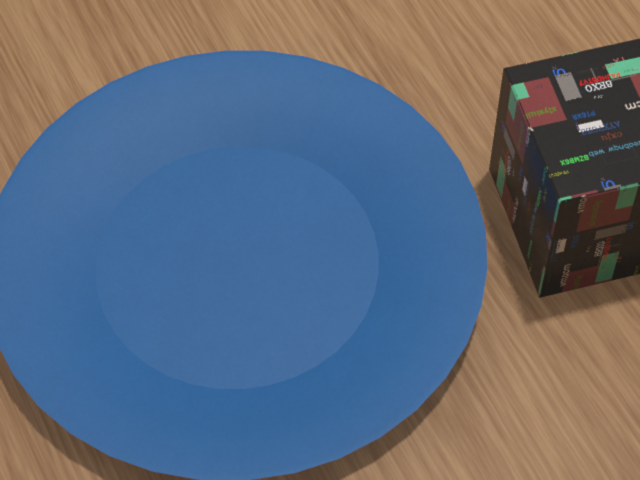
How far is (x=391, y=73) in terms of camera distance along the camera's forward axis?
0.737 metres

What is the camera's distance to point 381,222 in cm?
68.7

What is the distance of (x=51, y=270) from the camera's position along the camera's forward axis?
67.0cm

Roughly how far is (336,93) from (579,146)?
13.6 centimetres

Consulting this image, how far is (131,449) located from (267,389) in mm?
62

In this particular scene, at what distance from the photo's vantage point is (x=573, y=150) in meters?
0.621

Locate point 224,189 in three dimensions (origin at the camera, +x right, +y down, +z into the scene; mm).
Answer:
(-43, -23, 699)

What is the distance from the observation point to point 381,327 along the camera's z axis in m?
0.657

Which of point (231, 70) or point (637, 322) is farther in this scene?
point (231, 70)

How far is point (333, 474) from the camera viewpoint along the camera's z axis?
630 mm

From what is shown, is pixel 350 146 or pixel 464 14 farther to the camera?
pixel 464 14

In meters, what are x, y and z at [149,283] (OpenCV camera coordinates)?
(-0.073, 0.019, 0.673)

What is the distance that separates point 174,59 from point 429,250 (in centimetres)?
15.2

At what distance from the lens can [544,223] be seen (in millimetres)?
637

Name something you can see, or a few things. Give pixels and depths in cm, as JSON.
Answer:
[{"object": "plate", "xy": [237, 265], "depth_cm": 67.8}]

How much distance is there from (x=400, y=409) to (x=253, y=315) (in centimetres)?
8.0

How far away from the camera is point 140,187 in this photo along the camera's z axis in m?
0.700
